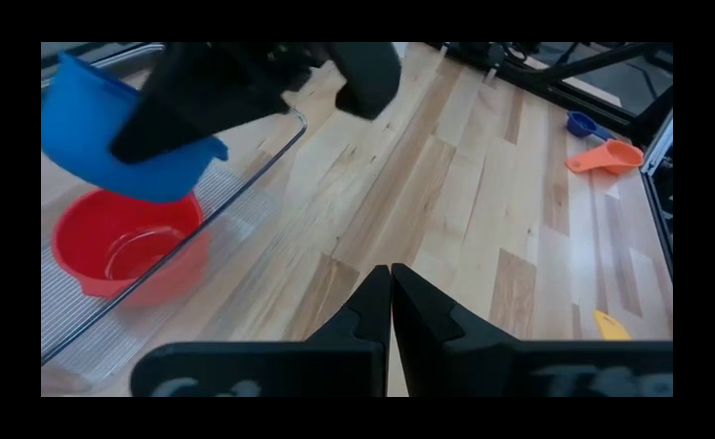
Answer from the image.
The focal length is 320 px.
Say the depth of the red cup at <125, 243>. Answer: That's 25.6 centimeters.
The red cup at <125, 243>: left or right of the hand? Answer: Left, I think.
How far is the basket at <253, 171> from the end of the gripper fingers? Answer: It measures 27.4 centimeters.
